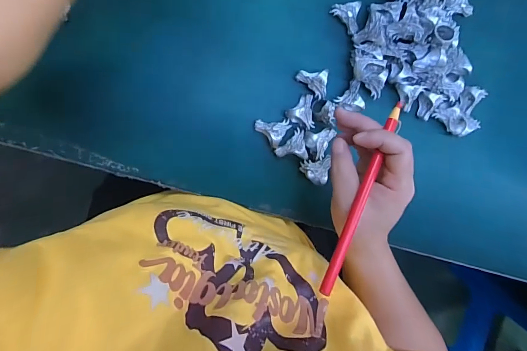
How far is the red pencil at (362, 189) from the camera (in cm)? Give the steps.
Opposite edges: (399, 101), (323, 296)
Actual size parallel to the image plane ≈ 17.0 cm
Size in the image = √((399 − 323)² + (296 − 101)²) = 209 px
Focal length ≈ 330 px
Depth = focal length × actual size / size in the image = 330 × 17.0 / 209 = 26.8 cm
